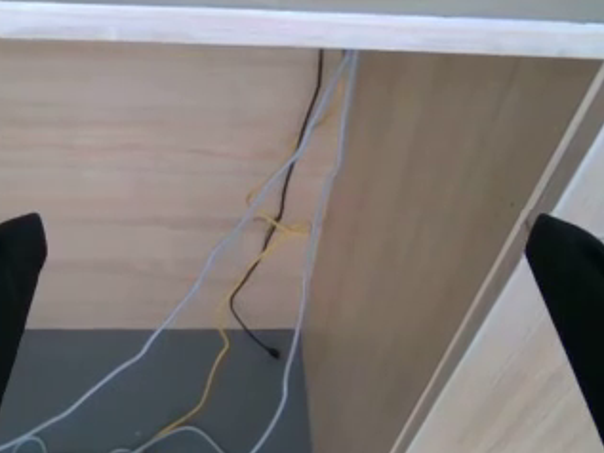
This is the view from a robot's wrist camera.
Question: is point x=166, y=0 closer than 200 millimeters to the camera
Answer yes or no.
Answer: No.

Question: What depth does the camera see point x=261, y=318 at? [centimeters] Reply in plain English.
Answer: The range from the camera to point x=261, y=318 is 126.0 centimeters.

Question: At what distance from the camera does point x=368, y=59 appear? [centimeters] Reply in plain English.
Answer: The depth of point x=368, y=59 is 81.1 centimeters.

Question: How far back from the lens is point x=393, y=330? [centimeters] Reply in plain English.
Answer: In this image, the depth of point x=393, y=330 is roughly 69.2 centimeters.

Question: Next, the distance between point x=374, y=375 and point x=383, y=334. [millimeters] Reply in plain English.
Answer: The actual distance between point x=374, y=375 and point x=383, y=334 is close to 64 millimeters.

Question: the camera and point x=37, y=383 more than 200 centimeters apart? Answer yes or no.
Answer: No.

